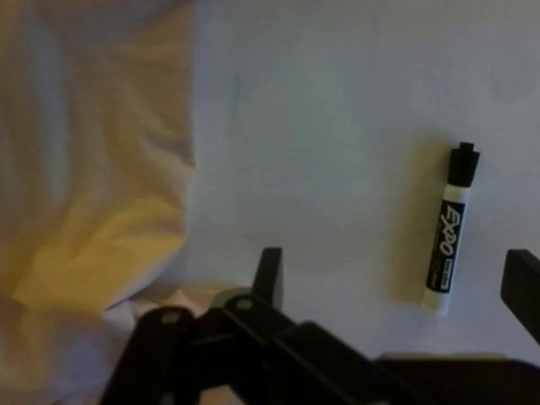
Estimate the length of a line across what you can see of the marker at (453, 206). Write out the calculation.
Real size ≈ 12.6 cm
Edge pixels: (432, 313), (467, 143)
Size in pixels = √((467 − 432)² + (313 − 143)²) = 174 px
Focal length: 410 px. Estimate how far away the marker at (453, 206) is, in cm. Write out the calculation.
Distance = focal length × real size / size in pixels = 410 × 12.6 / 174 = 29.7 cm
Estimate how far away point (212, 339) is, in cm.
11.0
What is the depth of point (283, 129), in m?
0.267
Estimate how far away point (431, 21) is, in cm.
25.8
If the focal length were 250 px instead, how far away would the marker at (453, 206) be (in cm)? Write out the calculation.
Distance = focal length × real size / size in pixels = 250 × 12.6 / 174 = 18.1 cm
